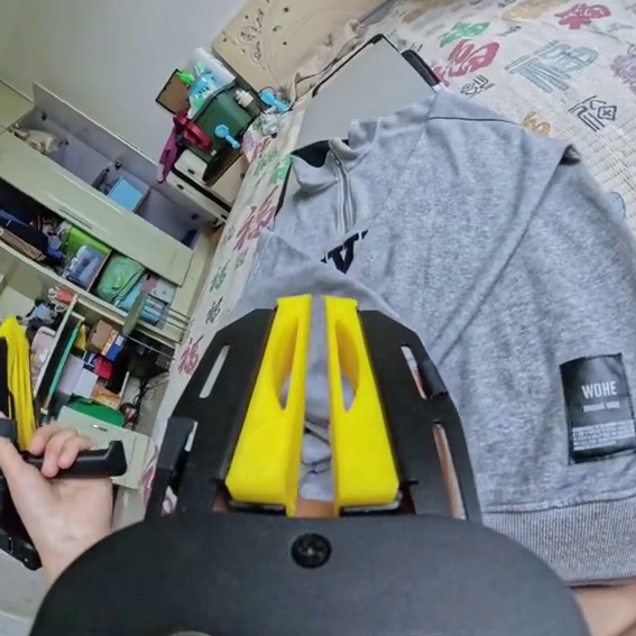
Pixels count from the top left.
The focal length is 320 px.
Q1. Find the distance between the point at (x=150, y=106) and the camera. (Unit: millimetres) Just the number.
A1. 2583

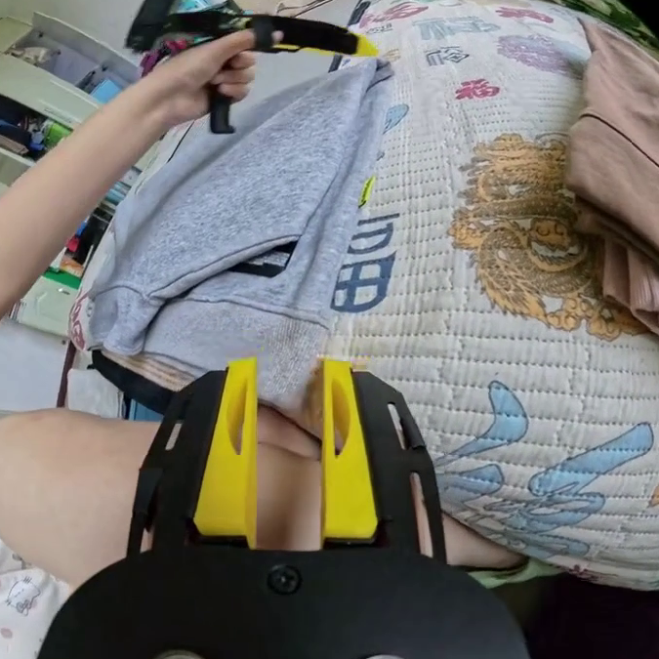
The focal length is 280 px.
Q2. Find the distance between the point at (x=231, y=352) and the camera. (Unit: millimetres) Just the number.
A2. 275

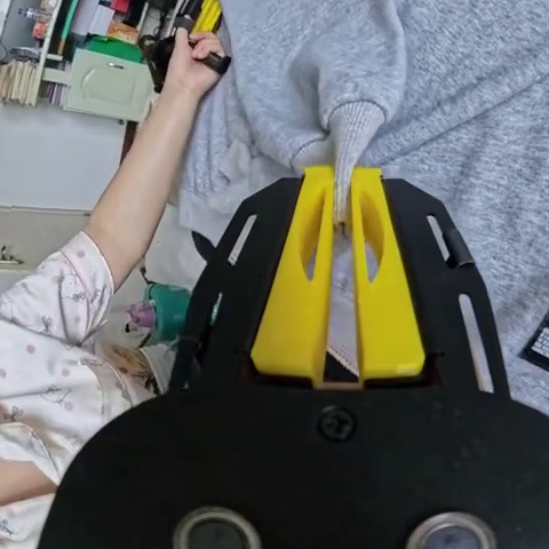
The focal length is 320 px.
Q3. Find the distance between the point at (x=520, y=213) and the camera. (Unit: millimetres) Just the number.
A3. 199

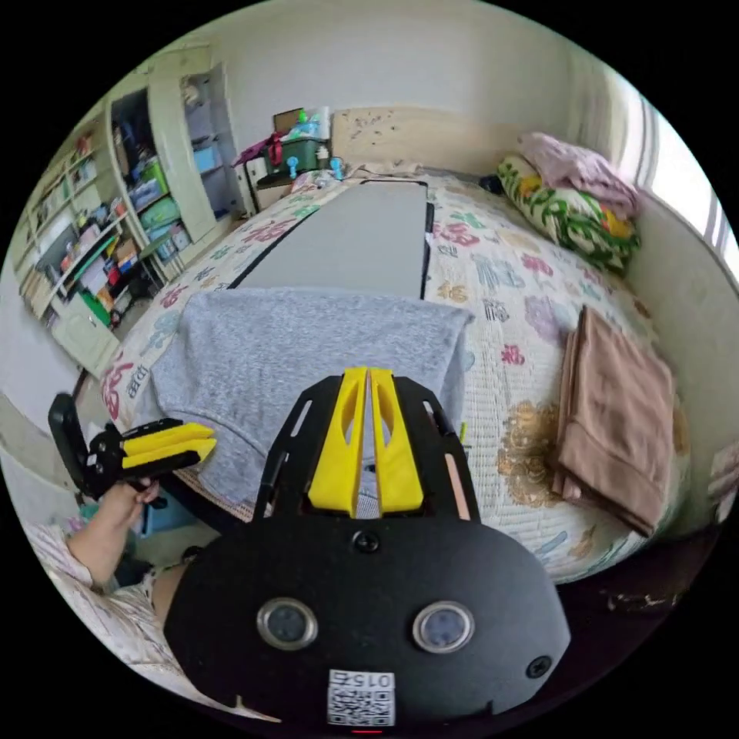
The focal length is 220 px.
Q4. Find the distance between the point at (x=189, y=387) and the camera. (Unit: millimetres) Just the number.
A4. 403

